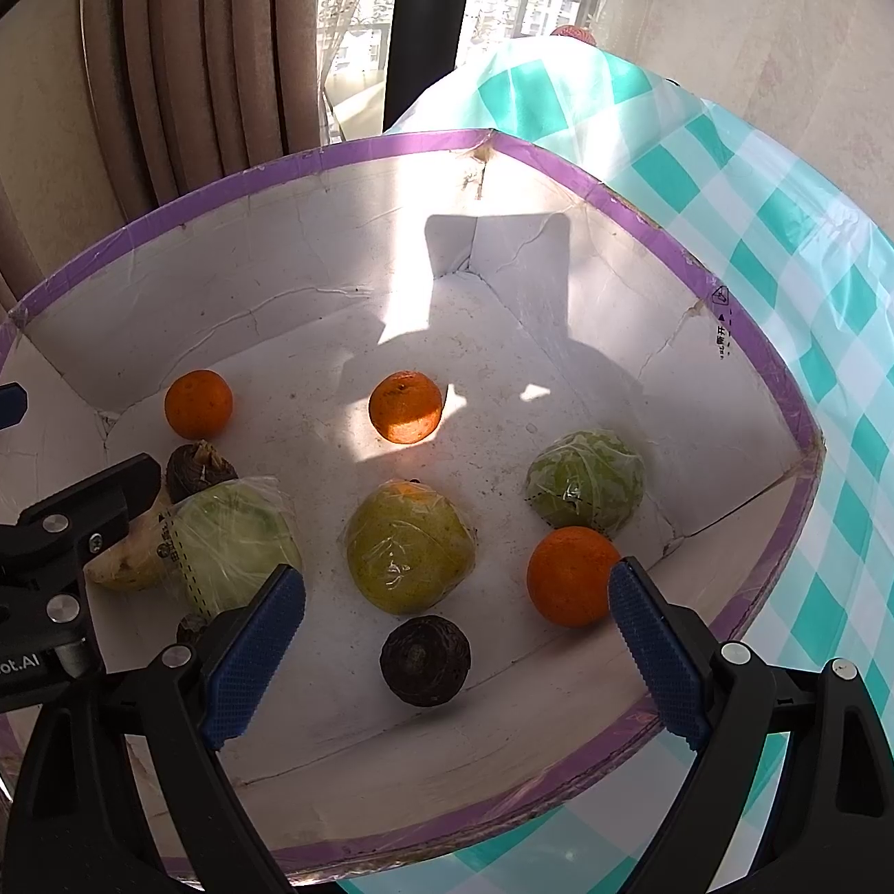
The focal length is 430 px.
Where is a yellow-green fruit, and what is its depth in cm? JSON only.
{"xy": [408, 541], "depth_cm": 17.8}
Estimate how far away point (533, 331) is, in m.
0.268
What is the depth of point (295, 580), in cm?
10.4
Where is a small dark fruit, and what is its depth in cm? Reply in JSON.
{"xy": [427, 653], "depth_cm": 15.8}
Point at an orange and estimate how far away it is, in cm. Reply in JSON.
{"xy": [572, 563], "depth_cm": 17.0}
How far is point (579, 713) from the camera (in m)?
0.097
